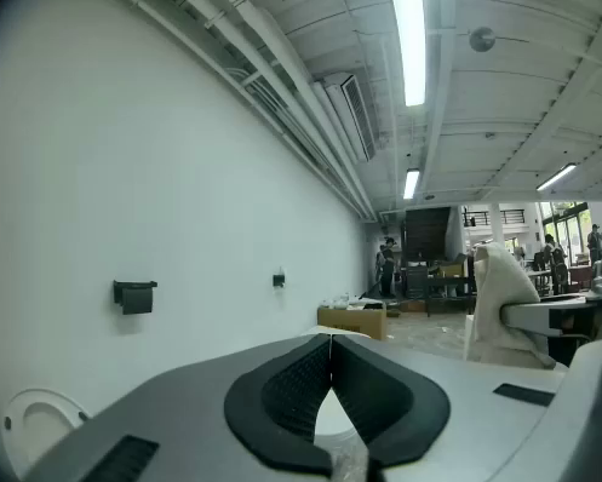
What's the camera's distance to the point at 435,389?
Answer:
Depth: 0.04 m.
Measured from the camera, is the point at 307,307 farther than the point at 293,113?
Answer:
yes
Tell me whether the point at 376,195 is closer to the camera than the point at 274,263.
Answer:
no
